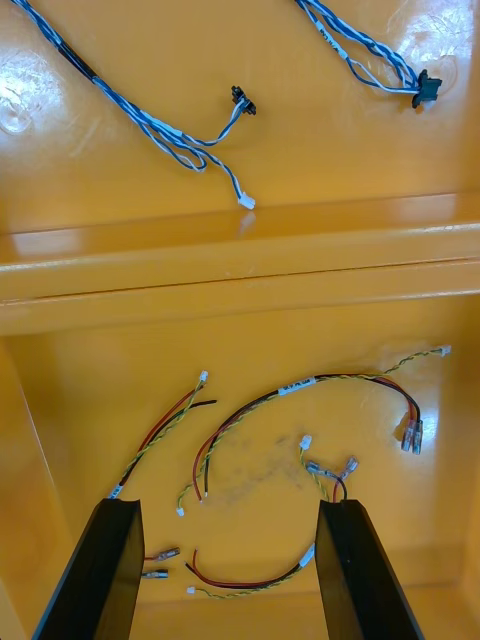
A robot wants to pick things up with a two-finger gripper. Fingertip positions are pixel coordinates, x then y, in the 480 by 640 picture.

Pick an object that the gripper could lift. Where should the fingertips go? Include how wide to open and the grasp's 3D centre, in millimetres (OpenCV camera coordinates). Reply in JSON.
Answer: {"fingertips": [[399, 131], [441, 47]], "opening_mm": 38, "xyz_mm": [89, -108, 185]}

